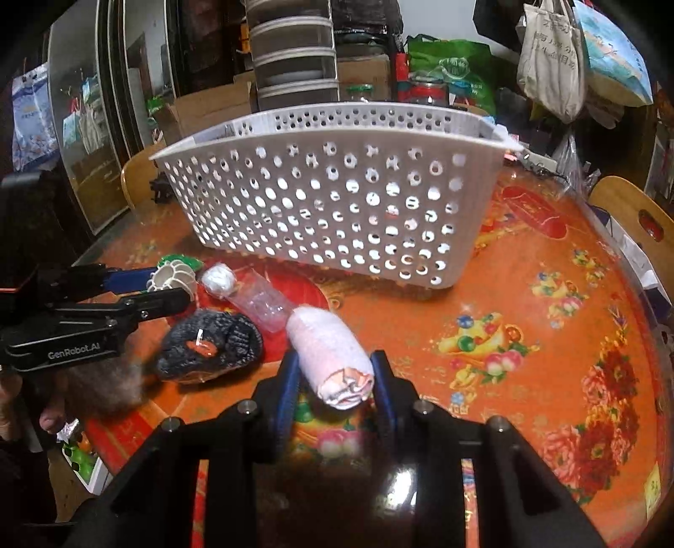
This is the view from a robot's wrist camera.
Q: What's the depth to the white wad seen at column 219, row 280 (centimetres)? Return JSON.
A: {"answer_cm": 19.5}
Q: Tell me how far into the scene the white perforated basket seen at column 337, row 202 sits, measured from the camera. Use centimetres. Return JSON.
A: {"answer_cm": 15.2}
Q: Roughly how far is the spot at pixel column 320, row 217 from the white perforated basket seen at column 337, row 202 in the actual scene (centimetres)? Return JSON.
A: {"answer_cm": 1.9}
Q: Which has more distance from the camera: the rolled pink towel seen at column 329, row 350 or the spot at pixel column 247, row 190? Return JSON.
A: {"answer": "spot at pixel column 247, row 190"}
